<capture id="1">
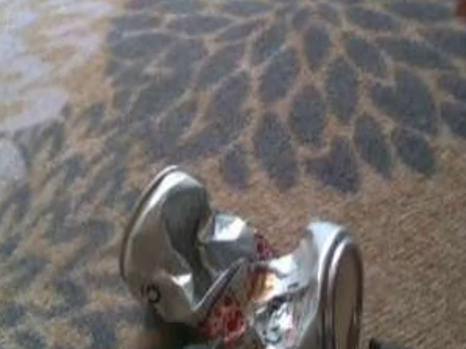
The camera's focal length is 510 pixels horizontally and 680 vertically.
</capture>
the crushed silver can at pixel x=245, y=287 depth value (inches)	8.8
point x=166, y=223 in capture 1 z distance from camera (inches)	9.0
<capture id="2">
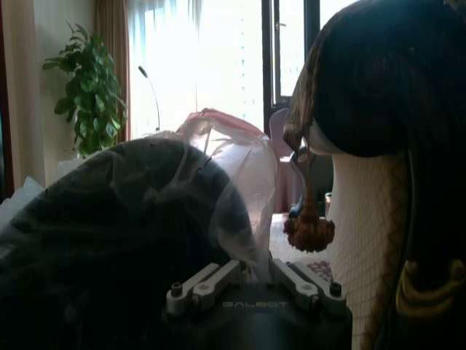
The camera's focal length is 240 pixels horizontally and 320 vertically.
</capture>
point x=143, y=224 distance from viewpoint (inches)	7.2
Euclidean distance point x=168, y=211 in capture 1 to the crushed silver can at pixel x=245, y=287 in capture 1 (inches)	1.7
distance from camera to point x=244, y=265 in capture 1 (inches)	9.0
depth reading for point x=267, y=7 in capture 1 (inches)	16.7
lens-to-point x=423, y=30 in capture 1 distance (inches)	14.3
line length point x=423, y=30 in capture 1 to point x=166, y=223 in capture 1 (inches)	9.3
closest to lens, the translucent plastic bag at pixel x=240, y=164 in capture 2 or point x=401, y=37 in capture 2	translucent plastic bag at pixel x=240, y=164 in capture 2
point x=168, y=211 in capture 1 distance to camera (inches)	9.1
